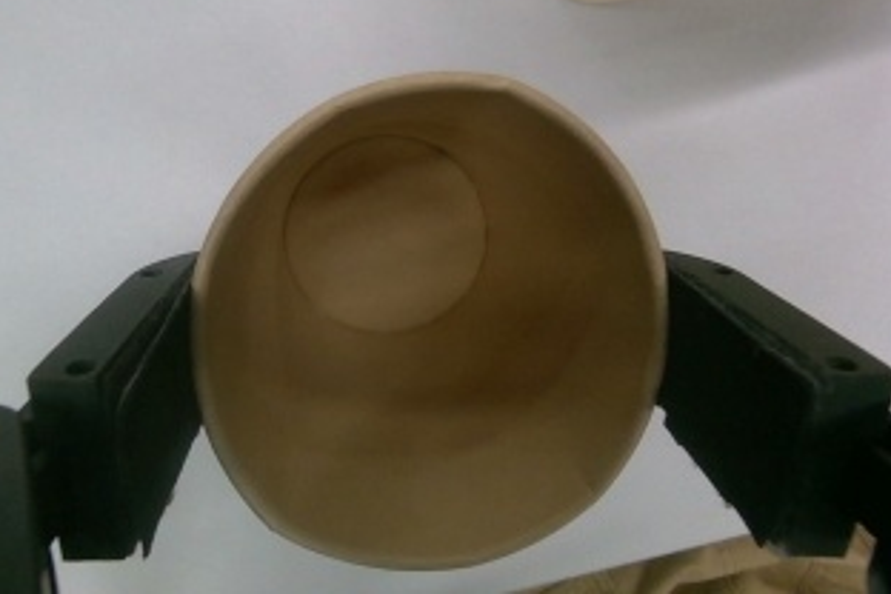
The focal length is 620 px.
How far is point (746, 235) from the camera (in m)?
0.253
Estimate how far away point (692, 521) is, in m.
0.282
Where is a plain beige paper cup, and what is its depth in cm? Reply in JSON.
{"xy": [429, 284], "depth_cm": 16.5}
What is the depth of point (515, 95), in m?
0.076
